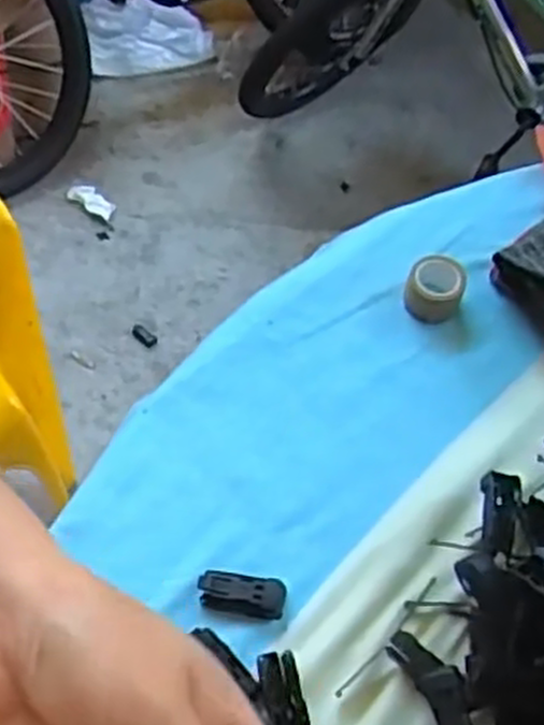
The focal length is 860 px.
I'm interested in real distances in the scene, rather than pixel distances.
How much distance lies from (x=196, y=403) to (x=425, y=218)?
0.745ft

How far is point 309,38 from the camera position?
1.76 m

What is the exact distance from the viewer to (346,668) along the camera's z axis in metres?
0.46

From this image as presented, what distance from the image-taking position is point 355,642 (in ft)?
1.53

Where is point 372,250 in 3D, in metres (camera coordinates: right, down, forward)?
(0.070, -0.078, 0.613)

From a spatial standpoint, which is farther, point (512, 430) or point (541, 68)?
point (541, 68)

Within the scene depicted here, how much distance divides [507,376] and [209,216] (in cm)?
122.8

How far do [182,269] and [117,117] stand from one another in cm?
47.3

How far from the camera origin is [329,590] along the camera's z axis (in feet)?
1.57

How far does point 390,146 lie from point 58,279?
2.519 ft

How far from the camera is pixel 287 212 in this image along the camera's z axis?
1.75m

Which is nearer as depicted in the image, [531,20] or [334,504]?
[334,504]

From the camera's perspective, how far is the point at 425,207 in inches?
25.38

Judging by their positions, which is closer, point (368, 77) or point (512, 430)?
point (512, 430)

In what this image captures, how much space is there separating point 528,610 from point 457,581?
59 mm

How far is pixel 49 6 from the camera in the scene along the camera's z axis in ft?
5.76

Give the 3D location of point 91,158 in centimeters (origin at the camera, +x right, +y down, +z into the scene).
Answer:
(-38.4, -43.3, 185.7)

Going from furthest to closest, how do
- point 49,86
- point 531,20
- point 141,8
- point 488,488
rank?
point 141,8
point 49,86
point 531,20
point 488,488

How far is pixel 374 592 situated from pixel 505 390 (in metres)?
0.17

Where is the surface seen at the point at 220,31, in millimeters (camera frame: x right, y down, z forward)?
(-119, -761, 2045)

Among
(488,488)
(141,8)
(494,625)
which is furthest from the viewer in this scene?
(141,8)

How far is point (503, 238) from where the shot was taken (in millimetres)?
626

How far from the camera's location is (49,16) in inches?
68.25
